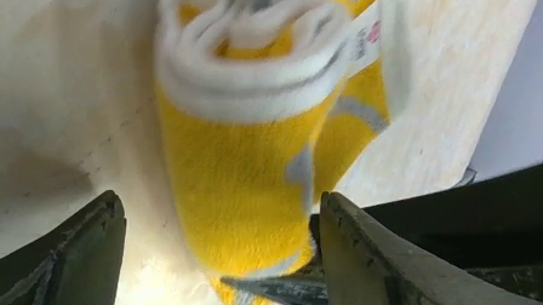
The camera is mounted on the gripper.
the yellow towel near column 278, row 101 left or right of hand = right
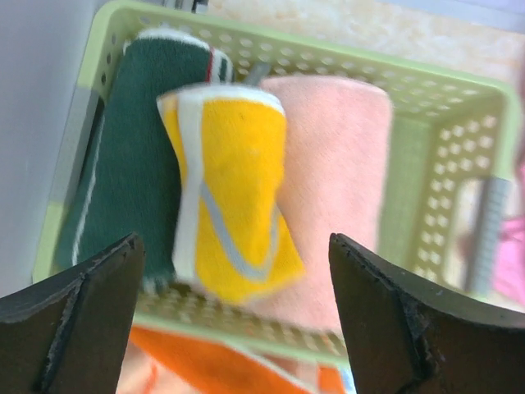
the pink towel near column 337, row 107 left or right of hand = right
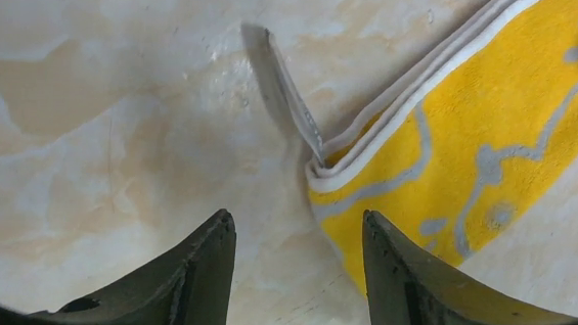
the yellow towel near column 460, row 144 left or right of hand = right
